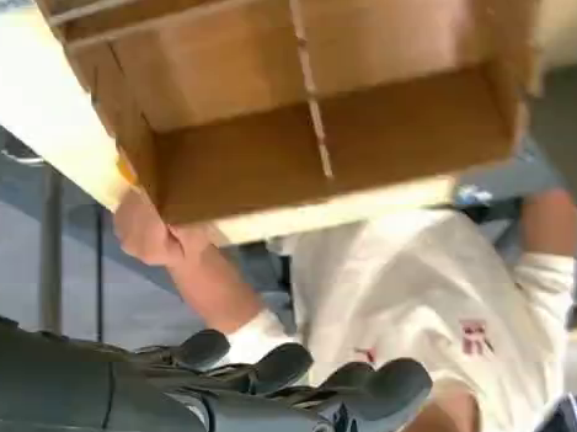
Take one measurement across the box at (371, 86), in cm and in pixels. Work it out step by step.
Physical span ≈ 19.8 cm
Edges: (85, 86), (529, 86)
Span in pixels = 529 − 85 = 444 px
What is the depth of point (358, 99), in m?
0.287
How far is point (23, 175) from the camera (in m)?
2.008
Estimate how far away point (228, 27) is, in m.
0.258
